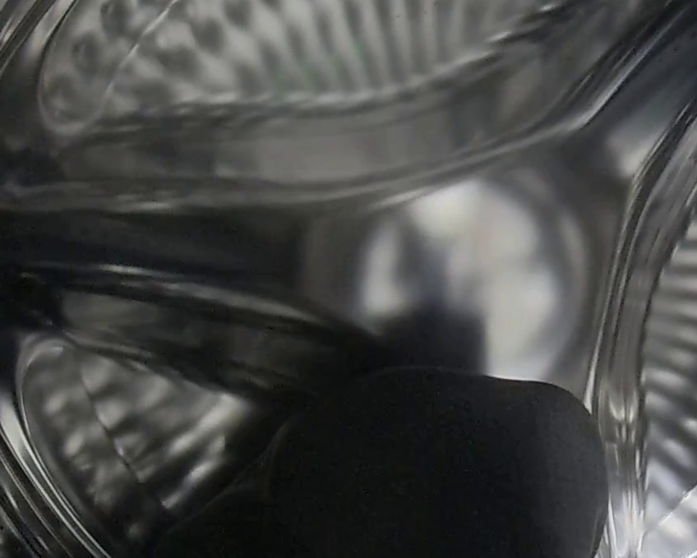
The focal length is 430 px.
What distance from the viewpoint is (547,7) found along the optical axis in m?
0.14

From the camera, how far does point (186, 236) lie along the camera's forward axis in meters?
0.16

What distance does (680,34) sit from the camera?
136 mm

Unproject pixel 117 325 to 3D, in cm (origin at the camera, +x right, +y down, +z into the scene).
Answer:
(-8.8, 1.4, 16.2)

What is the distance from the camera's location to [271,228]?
15.2 centimetres

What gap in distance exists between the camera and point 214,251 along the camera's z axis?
15.6 centimetres

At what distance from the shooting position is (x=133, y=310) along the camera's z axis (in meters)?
0.16

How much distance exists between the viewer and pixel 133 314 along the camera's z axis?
0.16 m

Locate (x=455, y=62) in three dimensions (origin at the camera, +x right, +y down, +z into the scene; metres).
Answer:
(0.033, -0.078, 0.146)

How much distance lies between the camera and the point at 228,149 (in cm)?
15.4

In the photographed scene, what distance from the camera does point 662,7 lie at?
137 mm
